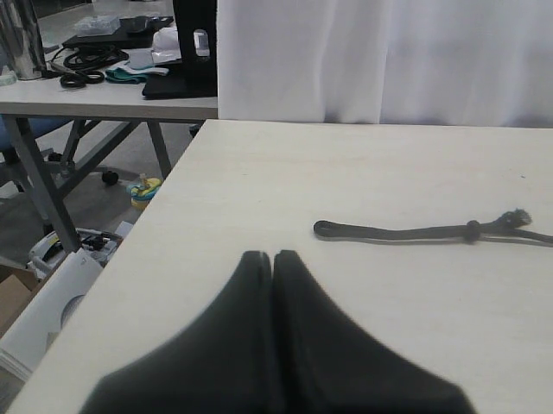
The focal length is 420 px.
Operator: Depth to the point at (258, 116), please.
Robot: Relative to the camera, the point at (258, 116) sits at a depth of 70.9cm.
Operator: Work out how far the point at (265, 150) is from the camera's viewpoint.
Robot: In camera coordinates, the point at (265, 150) has a depth of 61.5cm.
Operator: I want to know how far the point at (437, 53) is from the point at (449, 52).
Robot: The real-world distance between the point at (437, 53) and the point at (449, 52) is approximately 1.7cm.
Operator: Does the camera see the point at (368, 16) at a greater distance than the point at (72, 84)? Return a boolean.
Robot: false
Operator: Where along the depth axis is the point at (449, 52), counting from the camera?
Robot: The point at (449, 52) sits 62.8cm from the camera.
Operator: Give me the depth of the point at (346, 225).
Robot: The point at (346, 225) has a depth from the camera of 44.7cm.
